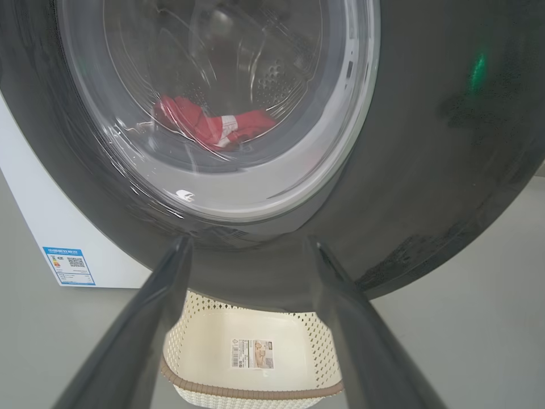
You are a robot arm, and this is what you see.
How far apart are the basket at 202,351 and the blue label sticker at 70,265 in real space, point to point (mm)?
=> approx. 294 mm
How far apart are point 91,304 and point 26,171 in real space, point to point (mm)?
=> approx. 299 mm
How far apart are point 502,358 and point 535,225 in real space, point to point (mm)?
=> approx. 630 mm
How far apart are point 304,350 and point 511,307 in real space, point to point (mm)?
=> approx. 553 mm
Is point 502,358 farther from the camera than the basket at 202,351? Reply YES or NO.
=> YES
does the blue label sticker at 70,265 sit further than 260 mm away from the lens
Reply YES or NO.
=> YES
